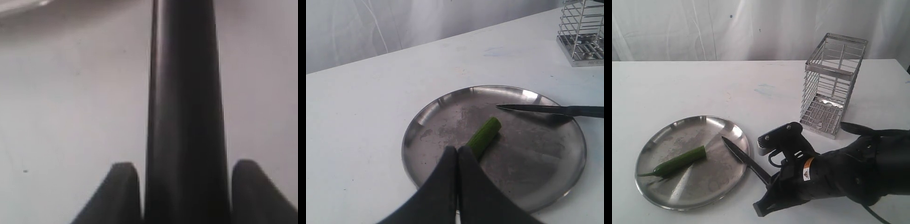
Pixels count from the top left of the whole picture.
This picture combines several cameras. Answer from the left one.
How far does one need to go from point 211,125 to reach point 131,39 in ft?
0.25

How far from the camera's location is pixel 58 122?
17.9cm

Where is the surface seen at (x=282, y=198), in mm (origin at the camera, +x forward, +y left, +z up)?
(97, -26, -17)

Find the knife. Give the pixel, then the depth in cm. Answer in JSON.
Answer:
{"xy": [179, 65], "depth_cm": 11.6}

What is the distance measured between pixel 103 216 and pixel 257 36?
103mm

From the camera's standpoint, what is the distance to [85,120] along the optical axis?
177 millimetres

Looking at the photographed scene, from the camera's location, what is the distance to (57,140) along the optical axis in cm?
17.8

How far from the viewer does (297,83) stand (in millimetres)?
169

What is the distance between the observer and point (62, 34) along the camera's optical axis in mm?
184

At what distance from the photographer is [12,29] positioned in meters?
0.19

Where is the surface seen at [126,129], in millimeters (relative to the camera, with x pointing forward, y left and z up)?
(174, 8, -6)

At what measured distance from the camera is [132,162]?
0.17 meters

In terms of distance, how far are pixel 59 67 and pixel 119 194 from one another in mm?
91

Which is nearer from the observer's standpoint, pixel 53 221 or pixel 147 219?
pixel 147 219

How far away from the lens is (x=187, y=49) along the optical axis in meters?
0.12

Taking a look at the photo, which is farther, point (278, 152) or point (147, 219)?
point (278, 152)

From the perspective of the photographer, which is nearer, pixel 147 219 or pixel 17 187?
pixel 147 219
